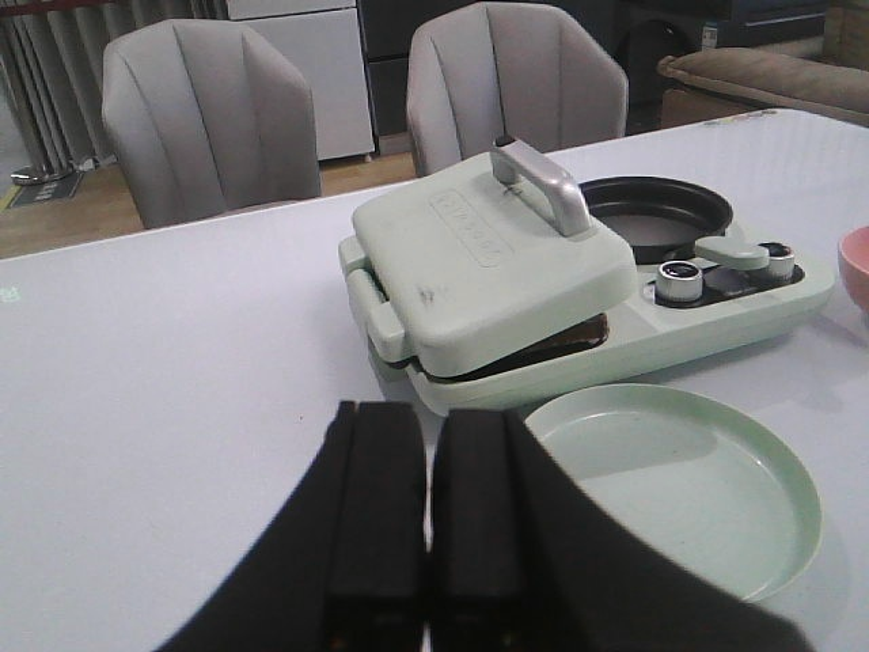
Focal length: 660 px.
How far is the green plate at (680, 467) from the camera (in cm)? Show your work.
True size ≈ 17.4 cm
Edges: (572, 393), (812, 558)
Apparent size = √((812 − 572)² + (558 − 393)²) = 291 px
Distance = focal length × true size ÷ apparent size = 660 × 17.4 ÷ 291 = 39.5 cm
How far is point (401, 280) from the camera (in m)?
0.499
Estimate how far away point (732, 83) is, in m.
1.707
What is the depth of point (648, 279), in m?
0.545
